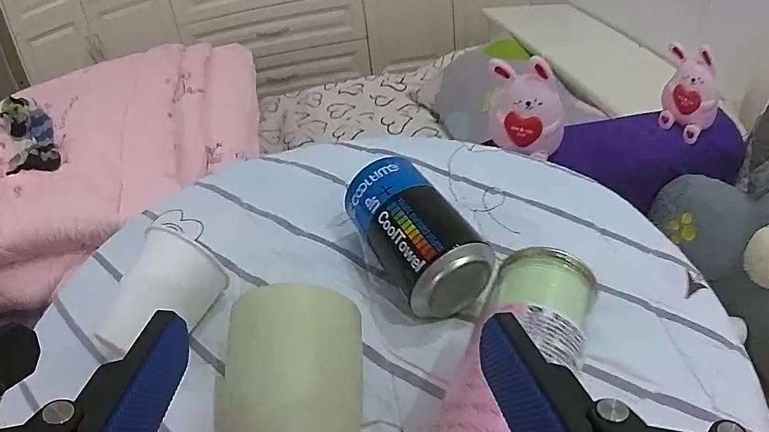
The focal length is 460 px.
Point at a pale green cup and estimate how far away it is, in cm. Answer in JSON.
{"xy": [292, 391], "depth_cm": 20.7}
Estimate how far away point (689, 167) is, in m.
0.610
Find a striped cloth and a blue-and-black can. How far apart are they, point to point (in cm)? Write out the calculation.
Striped cloth: at (626, 286), depth ≈ 28.3 cm
Blue-and-black can: at (412, 241), depth ≈ 28.2 cm
Offset in the image plane ≈ 16.7 cm
Depth offset = 28.3 − 28.2 = 0.1 cm
Distance = √(offset in the image plane² + depth offset²) = √(16.7² + 0.1²) = 16.7 cm
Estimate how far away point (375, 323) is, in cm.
30.3
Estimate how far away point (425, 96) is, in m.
1.360
